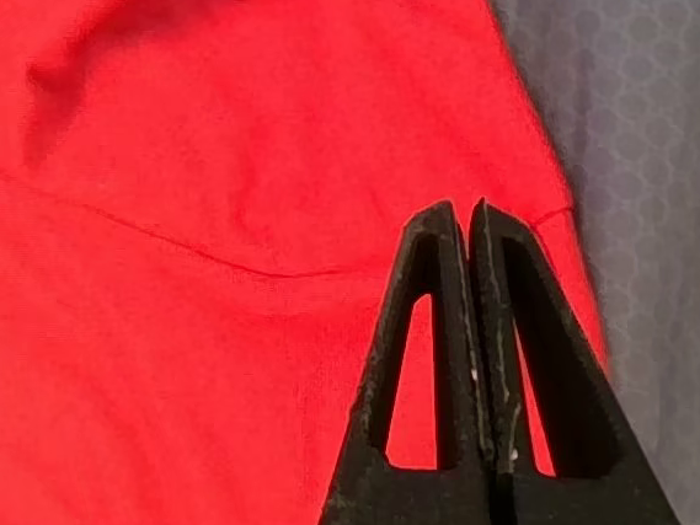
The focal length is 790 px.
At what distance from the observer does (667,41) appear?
0.178 metres

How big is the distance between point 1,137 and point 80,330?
5.6 cm

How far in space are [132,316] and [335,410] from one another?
0.061 meters

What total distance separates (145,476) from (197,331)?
4.6cm

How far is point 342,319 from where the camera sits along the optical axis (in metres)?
0.207

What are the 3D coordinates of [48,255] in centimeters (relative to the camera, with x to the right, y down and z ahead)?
(-8.2, -0.2, 22.1)

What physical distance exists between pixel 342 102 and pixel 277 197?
2.9 centimetres

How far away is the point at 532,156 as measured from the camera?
18.9 cm

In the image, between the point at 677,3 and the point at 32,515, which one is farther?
the point at 32,515

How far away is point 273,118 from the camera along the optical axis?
20.4 centimetres

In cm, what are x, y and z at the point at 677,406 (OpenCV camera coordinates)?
(8.1, 3.6, 19.2)

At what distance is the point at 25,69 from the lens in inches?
8.18

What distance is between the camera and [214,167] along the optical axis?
20.8cm

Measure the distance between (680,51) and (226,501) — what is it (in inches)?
6.46

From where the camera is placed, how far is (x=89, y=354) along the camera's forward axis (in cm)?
22.4

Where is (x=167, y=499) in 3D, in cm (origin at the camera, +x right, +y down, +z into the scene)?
(-5.1, 6.6, 22.4)

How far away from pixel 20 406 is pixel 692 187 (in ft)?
0.622

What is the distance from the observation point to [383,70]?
0.195m

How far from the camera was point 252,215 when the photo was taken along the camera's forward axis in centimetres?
20.6
